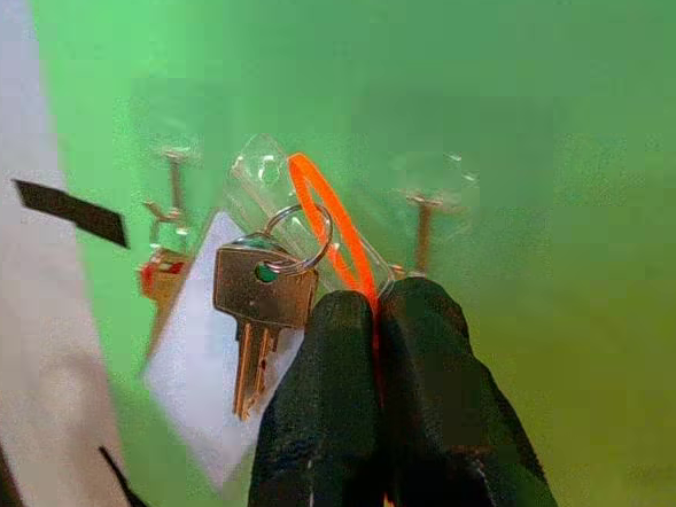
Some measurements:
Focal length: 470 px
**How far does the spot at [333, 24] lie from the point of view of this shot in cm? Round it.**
14

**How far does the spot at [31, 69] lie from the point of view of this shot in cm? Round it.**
24

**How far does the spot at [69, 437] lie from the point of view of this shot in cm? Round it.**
39

